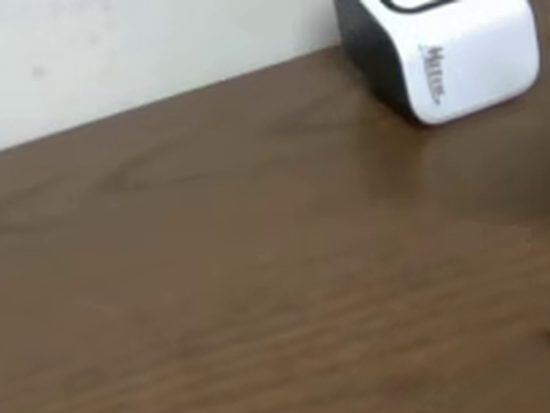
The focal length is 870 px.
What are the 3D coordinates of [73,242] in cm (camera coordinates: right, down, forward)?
(-10.7, 1.9, 46.6)

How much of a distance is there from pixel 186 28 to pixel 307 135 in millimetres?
130

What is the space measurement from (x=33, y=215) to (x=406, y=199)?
0.693 feet

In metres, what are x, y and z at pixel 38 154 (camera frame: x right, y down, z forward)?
(-0.152, -0.034, 0.565)

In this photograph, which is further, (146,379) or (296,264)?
(296,264)

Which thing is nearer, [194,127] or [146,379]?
[146,379]

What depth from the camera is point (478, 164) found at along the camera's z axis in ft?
1.50

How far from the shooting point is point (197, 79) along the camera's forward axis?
0.61 metres

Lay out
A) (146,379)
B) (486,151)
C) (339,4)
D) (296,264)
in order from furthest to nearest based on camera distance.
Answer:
1. (339,4)
2. (486,151)
3. (296,264)
4. (146,379)

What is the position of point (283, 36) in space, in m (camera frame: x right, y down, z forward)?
(0.006, -0.119, 0.613)

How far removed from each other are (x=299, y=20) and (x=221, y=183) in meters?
0.17

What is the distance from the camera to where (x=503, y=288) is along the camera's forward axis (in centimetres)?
37.1

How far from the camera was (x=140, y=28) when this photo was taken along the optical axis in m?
0.58

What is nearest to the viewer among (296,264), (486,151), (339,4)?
(296,264)

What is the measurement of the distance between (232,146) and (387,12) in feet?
0.40

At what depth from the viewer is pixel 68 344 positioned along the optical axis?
39.2 centimetres

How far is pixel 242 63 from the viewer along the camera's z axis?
0.61m

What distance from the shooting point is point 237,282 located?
0.41 meters

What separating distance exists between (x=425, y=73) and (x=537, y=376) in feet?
0.68

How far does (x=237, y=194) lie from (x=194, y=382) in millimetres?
144

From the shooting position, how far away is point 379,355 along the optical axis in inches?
13.81

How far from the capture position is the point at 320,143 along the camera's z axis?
0.51 m
